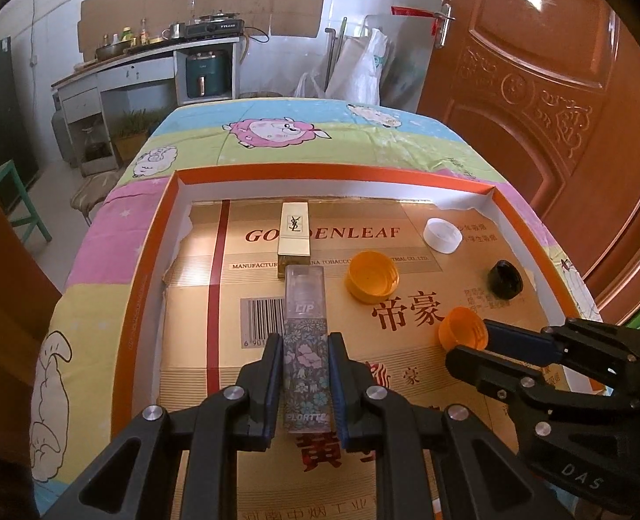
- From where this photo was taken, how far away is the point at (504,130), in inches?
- 21.3 in.
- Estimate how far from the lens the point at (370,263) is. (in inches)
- 6.1 in.
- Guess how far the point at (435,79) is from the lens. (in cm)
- 74.8 cm.
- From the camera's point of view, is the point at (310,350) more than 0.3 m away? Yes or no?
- No.
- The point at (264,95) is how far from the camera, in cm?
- 156.1 cm.
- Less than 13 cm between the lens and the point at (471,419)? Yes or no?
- Yes.
